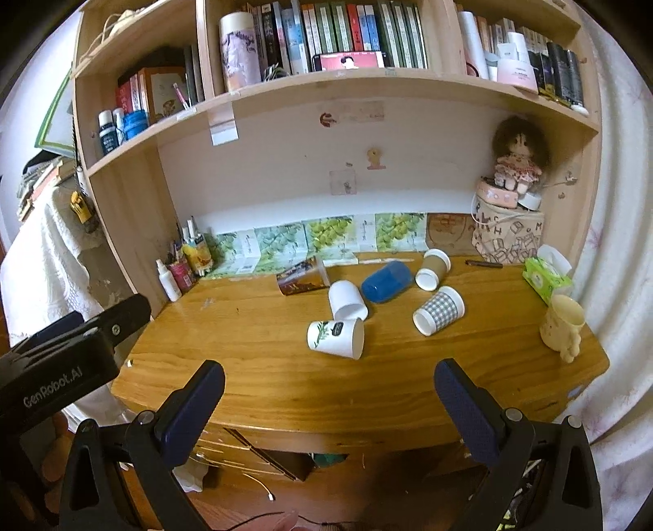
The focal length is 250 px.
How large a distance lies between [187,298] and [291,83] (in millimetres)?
618

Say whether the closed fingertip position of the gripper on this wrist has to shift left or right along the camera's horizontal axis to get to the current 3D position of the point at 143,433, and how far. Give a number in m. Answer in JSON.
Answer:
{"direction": "left", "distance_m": 0.061}

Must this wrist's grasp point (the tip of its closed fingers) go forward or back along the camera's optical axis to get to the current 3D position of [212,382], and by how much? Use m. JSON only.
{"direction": "back", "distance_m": 0.036}

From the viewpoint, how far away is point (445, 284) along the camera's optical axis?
1.849ft

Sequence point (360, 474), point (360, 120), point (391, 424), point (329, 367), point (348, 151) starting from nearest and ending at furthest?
point (391, 424), point (329, 367), point (360, 120), point (348, 151), point (360, 474)

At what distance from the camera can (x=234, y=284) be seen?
672mm

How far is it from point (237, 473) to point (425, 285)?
41.53 inches

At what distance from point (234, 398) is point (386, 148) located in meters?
0.664

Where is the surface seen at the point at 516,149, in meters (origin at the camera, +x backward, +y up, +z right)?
(-0.453, 0.367, 0.489)

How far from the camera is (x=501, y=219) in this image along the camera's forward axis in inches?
20.34

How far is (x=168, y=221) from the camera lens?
2.150 ft

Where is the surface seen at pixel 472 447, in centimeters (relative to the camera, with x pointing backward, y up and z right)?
(-6.8, -5.8, 5.2)

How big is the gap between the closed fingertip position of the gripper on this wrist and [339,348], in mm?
277

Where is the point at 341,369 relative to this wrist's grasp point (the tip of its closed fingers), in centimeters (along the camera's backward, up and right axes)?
(-28.8, -10.2, 1.8)

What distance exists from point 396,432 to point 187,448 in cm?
33.4

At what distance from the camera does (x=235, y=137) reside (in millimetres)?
562

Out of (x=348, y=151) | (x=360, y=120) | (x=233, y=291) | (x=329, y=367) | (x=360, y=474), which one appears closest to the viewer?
(x=329, y=367)

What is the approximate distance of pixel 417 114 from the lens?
50.6 centimetres

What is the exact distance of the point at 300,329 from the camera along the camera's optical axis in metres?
0.506

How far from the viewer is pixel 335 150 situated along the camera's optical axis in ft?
1.926

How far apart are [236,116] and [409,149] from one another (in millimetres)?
470

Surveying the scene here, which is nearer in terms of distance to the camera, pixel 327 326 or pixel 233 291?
pixel 327 326

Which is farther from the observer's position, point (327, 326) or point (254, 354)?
point (254, 354)

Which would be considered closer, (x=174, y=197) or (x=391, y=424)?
(x=391, y=424)

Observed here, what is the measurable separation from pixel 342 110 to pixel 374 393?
24.86 inches

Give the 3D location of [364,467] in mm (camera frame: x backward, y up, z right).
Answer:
(-824, -720, 136)

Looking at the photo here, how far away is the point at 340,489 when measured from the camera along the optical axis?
0.762 metres
